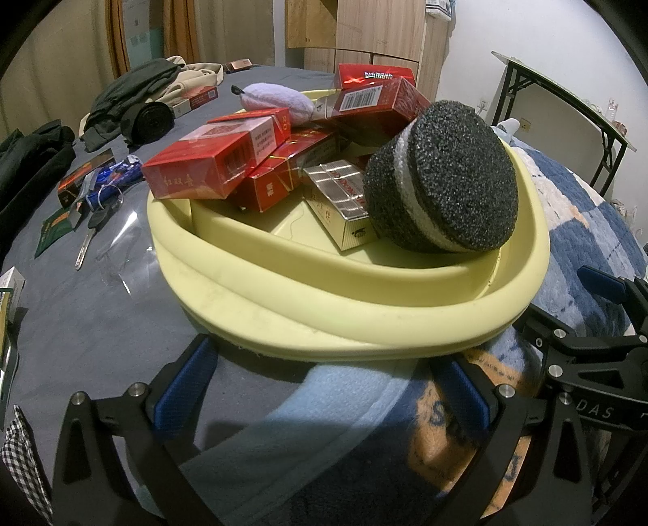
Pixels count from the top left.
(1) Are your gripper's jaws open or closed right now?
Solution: They are open.
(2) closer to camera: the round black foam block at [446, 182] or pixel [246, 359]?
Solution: The round black foam block at [446, 182]
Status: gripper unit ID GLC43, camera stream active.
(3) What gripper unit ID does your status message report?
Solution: GLC43
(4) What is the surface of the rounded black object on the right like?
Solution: It has a rough, porous, speckled texture like coarse foam.
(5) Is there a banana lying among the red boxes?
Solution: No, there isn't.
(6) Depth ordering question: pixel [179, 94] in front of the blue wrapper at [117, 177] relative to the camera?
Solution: No
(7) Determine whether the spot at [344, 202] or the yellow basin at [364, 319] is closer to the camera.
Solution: The yellow basin
